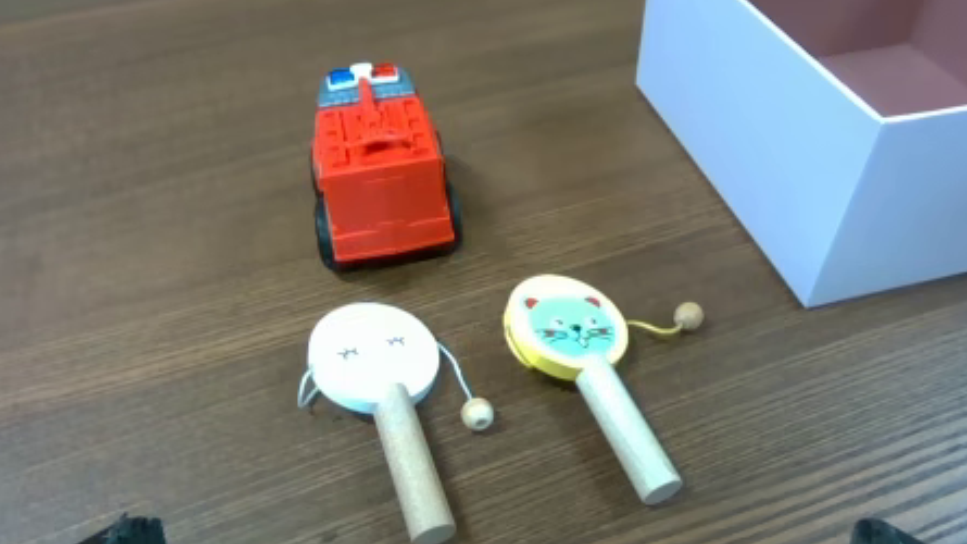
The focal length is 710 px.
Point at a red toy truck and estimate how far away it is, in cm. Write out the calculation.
Pixel: (387, 203)
Edges: (314, 172), (441, 151)
Apparent size = sqrt((441 - 314)^2 + (172 - 151)^2) = 129 px
Real size ≈ 4.9 cm
Distance from the camera = focal length * real size / apparent size = 710 * 4.9 / 129 = 27.0 cm
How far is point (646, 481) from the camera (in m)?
0.234
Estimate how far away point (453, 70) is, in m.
0.442
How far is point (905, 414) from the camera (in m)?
0.265
